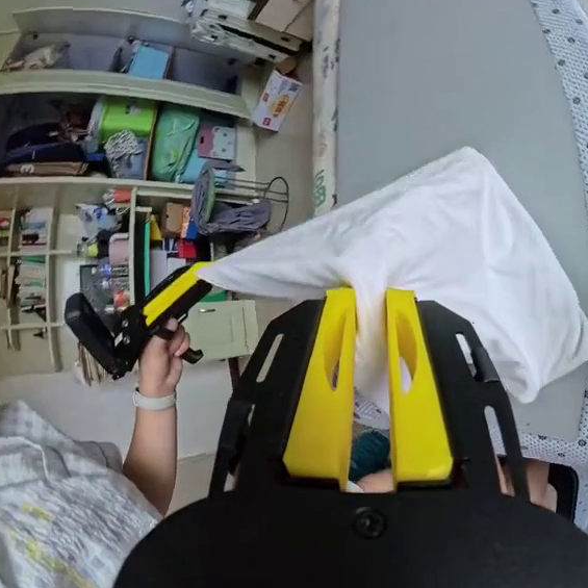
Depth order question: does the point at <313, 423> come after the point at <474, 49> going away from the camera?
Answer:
no
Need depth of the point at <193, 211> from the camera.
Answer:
about 180 cm
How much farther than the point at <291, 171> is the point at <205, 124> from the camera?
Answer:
about 36 cm
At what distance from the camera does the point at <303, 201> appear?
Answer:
about 175 cm
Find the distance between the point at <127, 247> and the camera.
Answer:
about 199 cm
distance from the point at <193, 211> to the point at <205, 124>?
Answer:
about 100 cm
